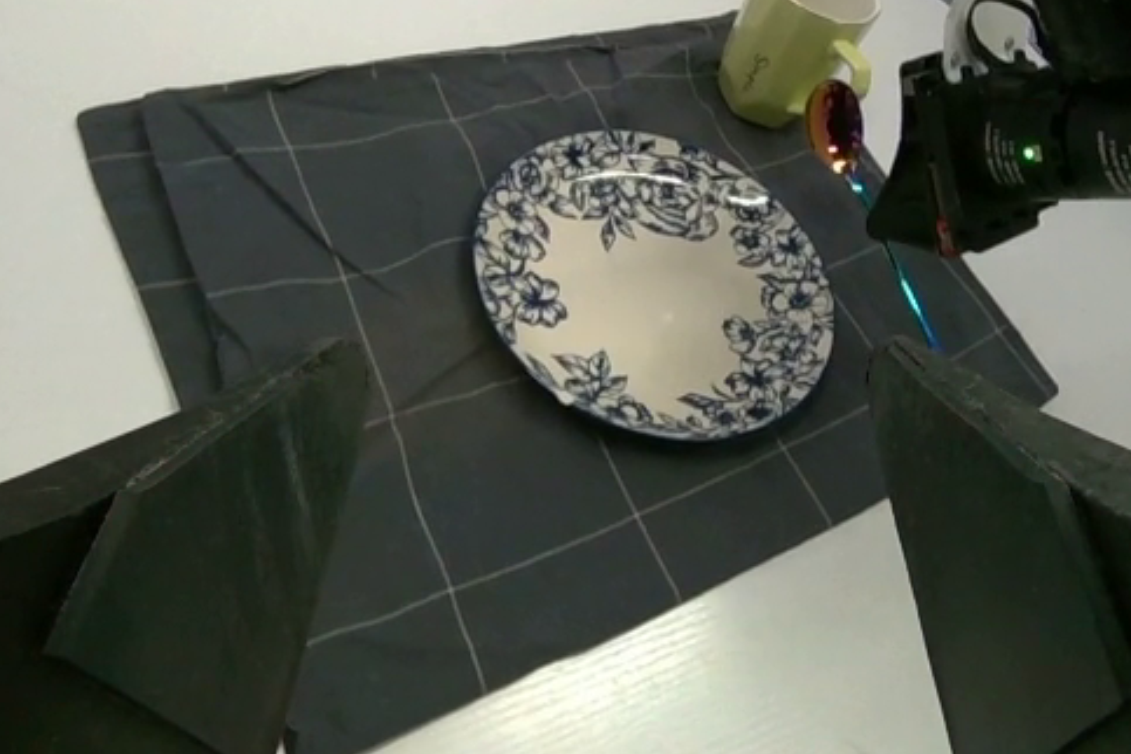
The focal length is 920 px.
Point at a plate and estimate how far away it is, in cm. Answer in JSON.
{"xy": [649, 279], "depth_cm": 53.3}
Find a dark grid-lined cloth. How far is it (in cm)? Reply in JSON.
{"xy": [289, 211], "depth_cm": 48.3}
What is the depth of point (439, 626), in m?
0.385
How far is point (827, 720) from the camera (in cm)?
41.8
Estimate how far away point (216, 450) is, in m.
0.099
